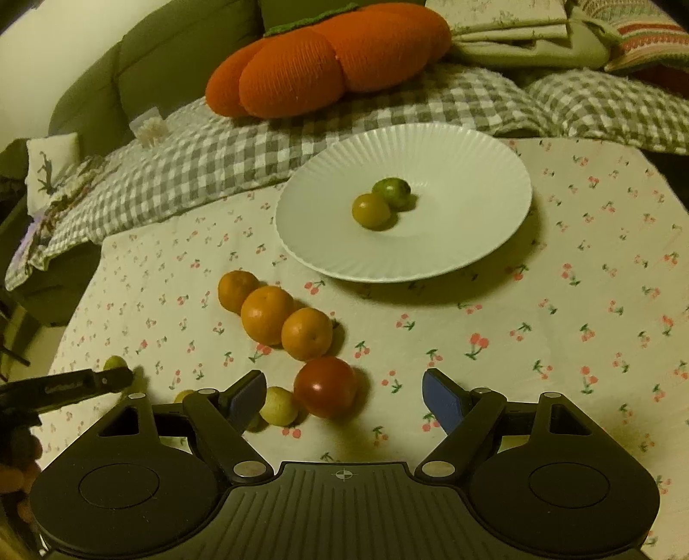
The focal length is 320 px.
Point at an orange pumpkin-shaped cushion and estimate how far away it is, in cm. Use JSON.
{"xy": [327, 60], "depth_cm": 27.8}
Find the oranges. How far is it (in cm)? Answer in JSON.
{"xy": [267, 314], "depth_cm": 21.7}
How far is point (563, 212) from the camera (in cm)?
22.6
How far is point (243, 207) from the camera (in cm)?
36.2
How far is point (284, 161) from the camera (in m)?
0.350
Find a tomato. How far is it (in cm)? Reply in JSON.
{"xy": [325, 386], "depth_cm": 17.7}
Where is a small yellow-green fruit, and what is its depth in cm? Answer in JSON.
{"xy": [280, 411], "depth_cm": 18.5}
